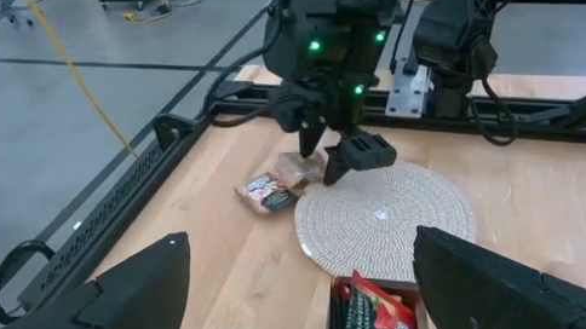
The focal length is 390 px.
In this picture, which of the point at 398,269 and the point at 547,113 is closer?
the point at 398,269

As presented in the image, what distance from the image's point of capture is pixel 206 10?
3.745 metres

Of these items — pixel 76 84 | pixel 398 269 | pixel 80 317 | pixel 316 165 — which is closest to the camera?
pixel 80 317

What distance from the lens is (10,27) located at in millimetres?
4142

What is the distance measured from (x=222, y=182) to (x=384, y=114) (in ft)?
0.838

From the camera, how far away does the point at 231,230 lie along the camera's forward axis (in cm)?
46.2

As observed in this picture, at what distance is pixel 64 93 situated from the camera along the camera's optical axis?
271.8 centimetres

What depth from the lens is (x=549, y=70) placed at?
87.07 inches

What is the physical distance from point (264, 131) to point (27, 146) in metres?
2.236

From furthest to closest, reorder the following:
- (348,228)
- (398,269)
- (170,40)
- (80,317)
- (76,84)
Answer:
(170,40) > (76,84) > (348,228) > (398,269) > (80,317)

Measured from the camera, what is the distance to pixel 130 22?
12.345 feet

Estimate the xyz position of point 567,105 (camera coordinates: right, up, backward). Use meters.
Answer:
(0.347, 0.074, -0.524)

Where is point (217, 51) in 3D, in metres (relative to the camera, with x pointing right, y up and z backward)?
(-0.583, 0.863, -2.972)

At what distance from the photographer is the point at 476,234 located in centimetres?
42.8

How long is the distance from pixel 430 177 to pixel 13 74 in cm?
370.2

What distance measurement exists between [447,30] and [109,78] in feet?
9.350

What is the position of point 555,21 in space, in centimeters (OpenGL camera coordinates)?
(168.0, 92.2, -265.8)

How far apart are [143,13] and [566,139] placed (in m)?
4.122

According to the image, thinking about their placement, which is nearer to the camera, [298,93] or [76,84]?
[298,93]

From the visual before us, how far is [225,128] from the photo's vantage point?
2.070 ft

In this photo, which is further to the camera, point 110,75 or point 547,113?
point 110,75

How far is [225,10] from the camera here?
3.675 meters

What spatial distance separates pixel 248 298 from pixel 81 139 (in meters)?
2.207
